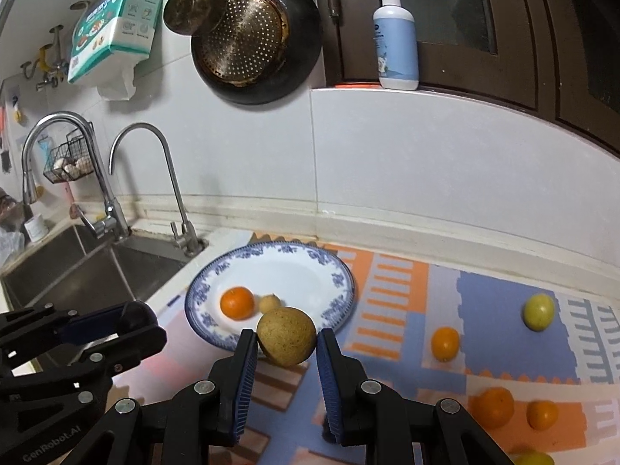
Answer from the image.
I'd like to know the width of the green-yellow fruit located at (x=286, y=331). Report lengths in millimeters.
around 25 mm

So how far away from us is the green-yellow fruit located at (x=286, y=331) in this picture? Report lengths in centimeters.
around 11.0 cm

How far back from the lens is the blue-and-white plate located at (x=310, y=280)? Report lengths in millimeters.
around 359 mm

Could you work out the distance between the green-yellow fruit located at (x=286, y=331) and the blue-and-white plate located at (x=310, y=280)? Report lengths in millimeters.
around 252 mm

